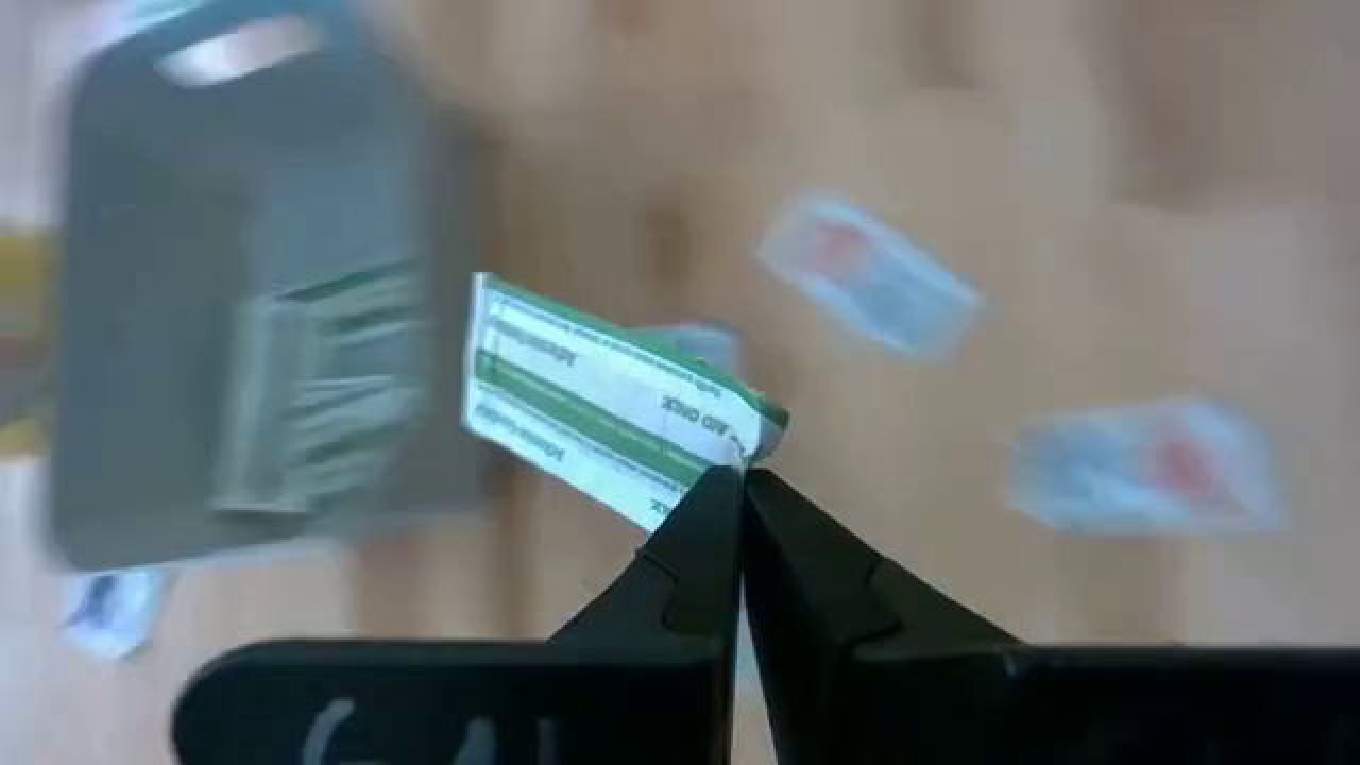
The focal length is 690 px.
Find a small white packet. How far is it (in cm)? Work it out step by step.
Position in the image: (1144, 468)
Endpoints: (1142, 404), (1146, 531)
Span in the image = √((1146 − 1142)² + (531 − 404)²) = 127 px
Real span ≈ 3.7 cm
Distance = focal length × real span ÷ span in the image = 690 × 3.7 ÷ 127 = 20.1 cm
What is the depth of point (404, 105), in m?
0.297
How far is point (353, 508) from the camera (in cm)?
27.6
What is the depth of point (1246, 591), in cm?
18.9
